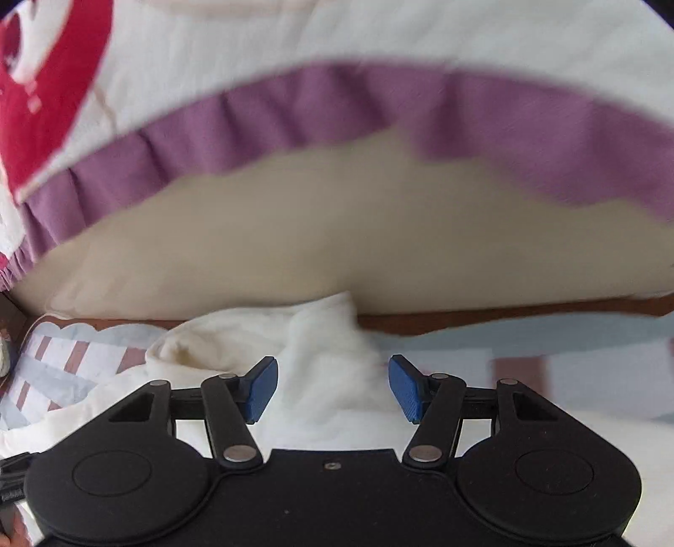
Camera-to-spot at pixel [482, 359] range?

7.9 inches

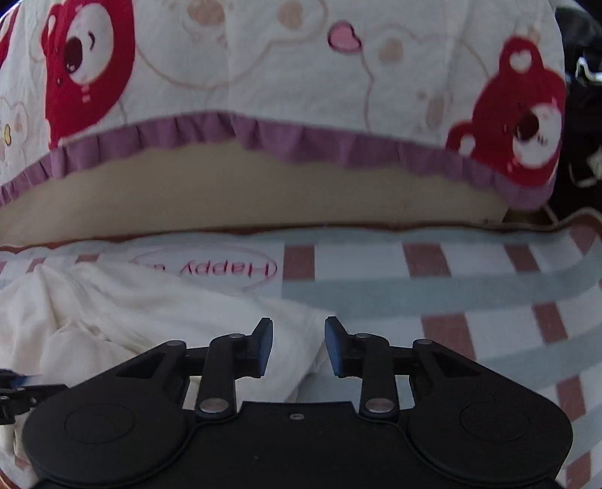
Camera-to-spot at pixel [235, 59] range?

9.5 inches

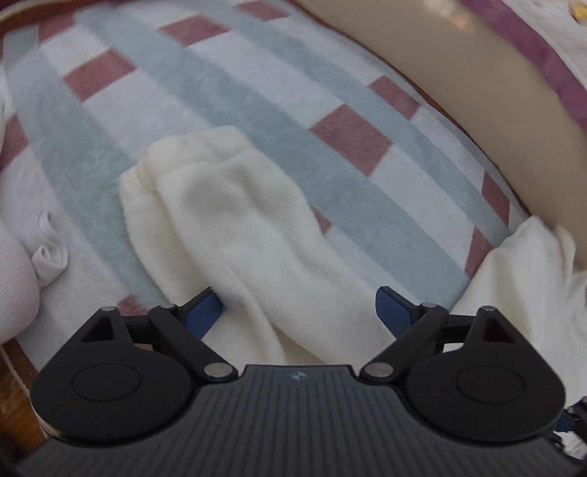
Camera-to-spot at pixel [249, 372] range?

2.5 inches

